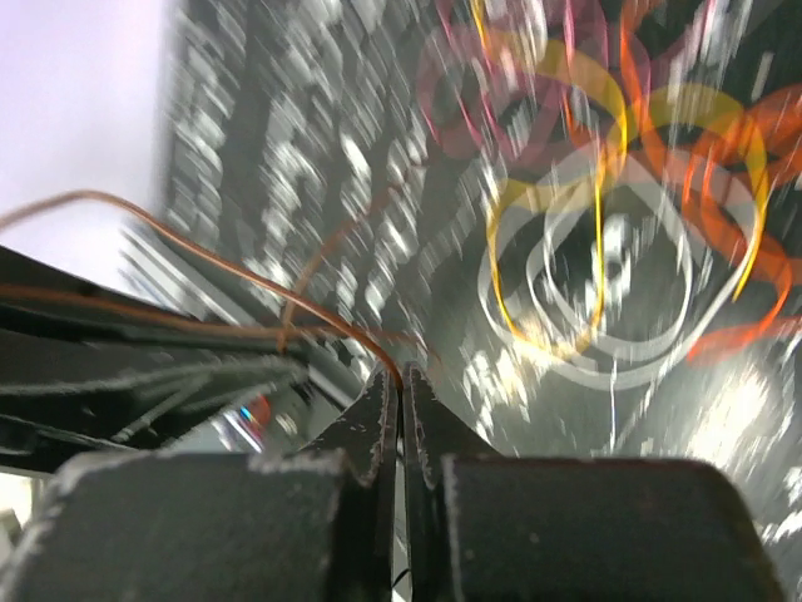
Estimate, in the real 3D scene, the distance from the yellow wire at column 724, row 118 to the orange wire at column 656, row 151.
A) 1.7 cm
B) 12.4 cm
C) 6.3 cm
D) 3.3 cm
D
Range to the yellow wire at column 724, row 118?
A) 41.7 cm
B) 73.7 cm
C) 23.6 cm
C
